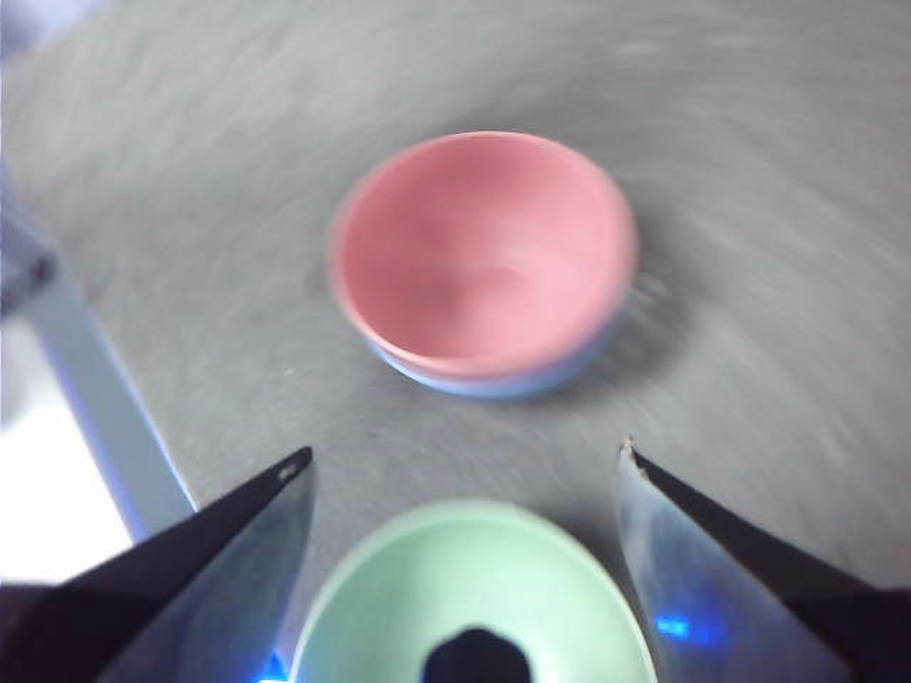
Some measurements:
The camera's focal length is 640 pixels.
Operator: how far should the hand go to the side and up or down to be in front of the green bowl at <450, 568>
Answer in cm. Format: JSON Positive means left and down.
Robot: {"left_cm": 1, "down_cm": 15}
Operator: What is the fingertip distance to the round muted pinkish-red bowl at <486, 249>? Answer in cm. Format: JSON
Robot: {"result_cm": 28}
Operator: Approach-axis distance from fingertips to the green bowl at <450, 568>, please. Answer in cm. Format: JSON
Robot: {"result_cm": 14}
